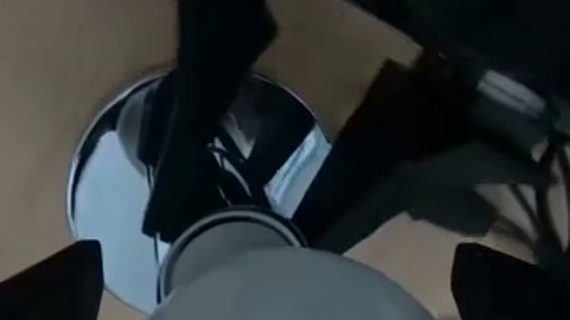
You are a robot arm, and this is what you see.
- farther from camera (the point at (130, 41) vs the point at (172, 300)): the point at (130, 41)
- nearer to lens (the point at (498, 177) / the point at (54, 127)): the point at (498, 177)
- depth to the point at (328, 278): 76mm
- the point at (12, 63) depth: 182mm
- direct distance the point at (498, 177)–the point at (54, 127): 145mm
- distance from camera to the point at (262, 133): 205mm
